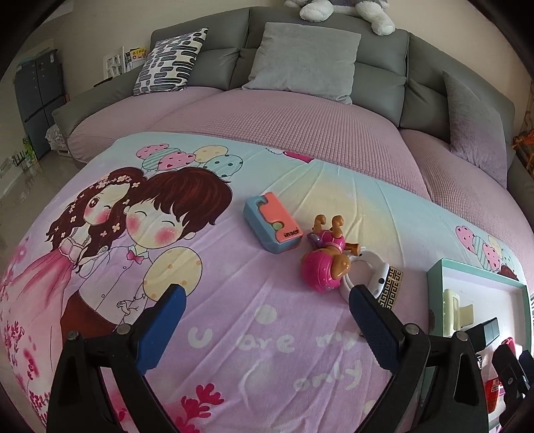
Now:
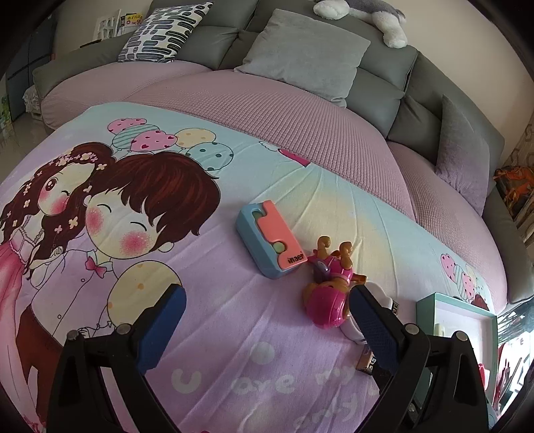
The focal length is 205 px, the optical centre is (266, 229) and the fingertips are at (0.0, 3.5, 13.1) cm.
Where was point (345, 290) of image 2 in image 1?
[333, 253]
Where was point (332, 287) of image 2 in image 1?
[321, 252]
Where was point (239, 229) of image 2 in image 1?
[246, 217]
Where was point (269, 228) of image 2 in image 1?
[269, 212]
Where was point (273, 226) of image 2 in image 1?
[273, 211]
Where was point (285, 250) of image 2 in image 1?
[282, 228]
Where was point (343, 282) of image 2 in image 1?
[335, 249]
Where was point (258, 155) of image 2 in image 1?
[265, 159]
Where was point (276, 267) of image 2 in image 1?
[274, 241]
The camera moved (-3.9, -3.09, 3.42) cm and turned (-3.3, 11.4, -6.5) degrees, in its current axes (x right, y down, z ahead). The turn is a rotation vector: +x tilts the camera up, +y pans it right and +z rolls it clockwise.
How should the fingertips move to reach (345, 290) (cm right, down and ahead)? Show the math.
Same point in image 1: (333, 253)
Lens distortion: too large to triangulate
Depth by eye ≈ 14.1 cm
Right of the camera ≈ 6.0 cm
Down from the camera ≈ 4.6 cm
Offset = (right, down, depth) − fingertips = (6.0, 4.6, 14.1) − (0.0, 3.5, 13.1) = (6.0, 1.1, 1.0) cm
Would closing now pinch that exact spot? no
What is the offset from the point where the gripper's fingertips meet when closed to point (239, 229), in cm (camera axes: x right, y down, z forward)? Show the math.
Same point in image 1: (246, 217)
Lens distortion: small
With the camera's turn undone = (246, 217) rotated by (3.3, -11.4, 6.5) degrees = (206, 200)
Shift in x = 206 − 239 = -33 px
Pixels from centre = 206 − 266 = -60 px
Depth = (focal length × move right − pixels from centre × move ahead) / shift = (205 × (-3.9) − (-60) × 3.42) / (-33) = (-799.5 − (-205.2)) / (-33) = -594.3 / (-33) = 18.0 cm
Right of the camera = (x − centre x) × depth / focal length = (239 − 266) × 18.0 / 205 = -2.4 cm
Down from the camera = (y − centre y) × depth / focal length = (229 − 229) × 18.0 / 205 = 0.0 cm
Offset = (right, down, depth) − fingertips = (-2.4, 0.0, 18.0) − (0.0, 3.5, 13.1) = (-2.4, -3.5, 4.9) cm
Would closing now pinch that exact spot? no
